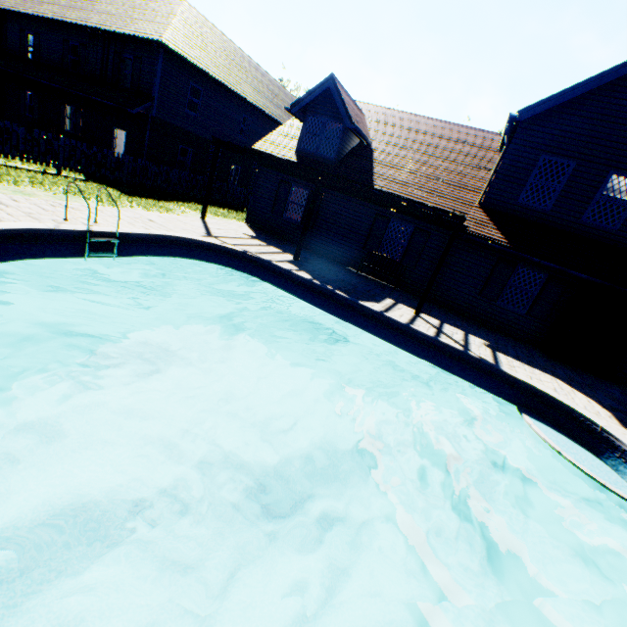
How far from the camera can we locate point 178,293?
10289mm

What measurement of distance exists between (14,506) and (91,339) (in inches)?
172

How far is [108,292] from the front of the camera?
8383 millimetres

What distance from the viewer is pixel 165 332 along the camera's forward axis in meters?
9.11

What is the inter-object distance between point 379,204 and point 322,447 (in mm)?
10076

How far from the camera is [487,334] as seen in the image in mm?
10961

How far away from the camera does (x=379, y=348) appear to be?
29.8ft

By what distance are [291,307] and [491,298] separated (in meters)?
7.75

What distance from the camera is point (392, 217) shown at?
13.1 m

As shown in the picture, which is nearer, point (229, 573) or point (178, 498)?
point (229, 573)

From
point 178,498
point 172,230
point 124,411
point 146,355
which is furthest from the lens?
point 172,230

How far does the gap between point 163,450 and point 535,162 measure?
13.8m

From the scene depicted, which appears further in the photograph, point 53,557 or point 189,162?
point 189,162

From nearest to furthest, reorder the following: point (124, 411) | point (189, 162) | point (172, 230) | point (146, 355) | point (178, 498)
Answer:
1. point (178, 498)
2. point (124, 411)
3. point (146, 355)
4. point (172, 230)
5. point (189, 162)

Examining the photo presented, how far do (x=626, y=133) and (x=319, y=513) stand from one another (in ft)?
45.2

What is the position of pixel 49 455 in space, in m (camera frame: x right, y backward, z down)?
(-4.12, -4.89, 2.21)

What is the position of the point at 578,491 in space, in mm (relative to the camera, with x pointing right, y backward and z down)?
(4963, -5871, 3330)

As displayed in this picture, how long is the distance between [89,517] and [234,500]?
6.57 ft

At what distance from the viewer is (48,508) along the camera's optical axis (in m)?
4.25

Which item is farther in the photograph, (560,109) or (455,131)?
(455,131)

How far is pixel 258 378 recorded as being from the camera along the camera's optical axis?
28.0 ft

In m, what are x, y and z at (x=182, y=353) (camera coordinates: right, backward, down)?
(-3.53, -8.47, 1.07)

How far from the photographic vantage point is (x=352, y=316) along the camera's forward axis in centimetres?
927
